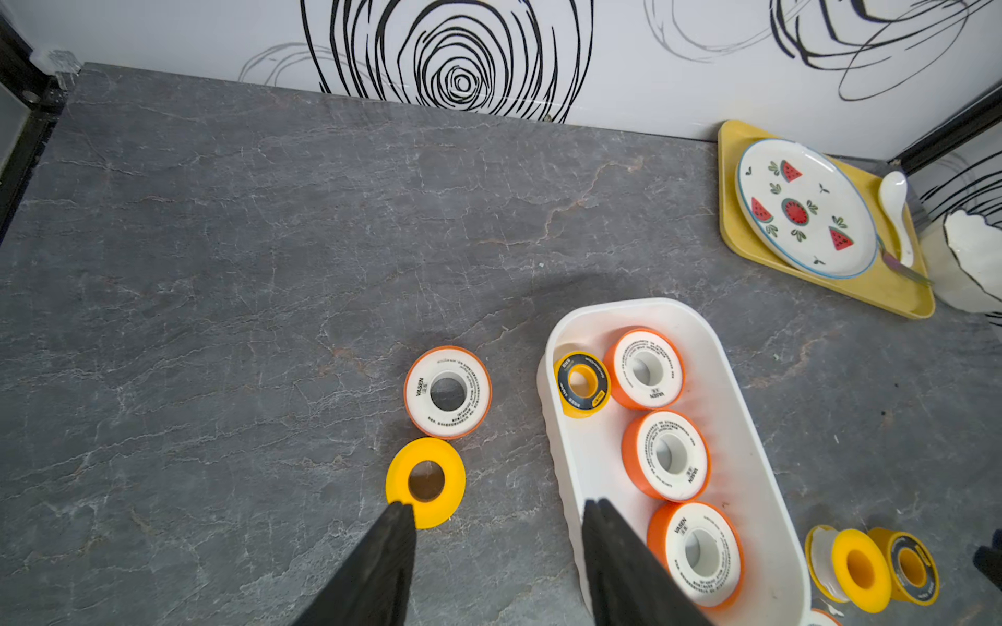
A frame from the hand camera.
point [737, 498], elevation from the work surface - 1 in
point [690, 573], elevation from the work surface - 1 in
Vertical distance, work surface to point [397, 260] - 0 in
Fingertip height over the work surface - 8 in
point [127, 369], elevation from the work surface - 0 in
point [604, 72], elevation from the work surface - 2 in
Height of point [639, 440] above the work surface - 1 in
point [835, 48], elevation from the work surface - 4 in
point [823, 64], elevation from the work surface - 4 in
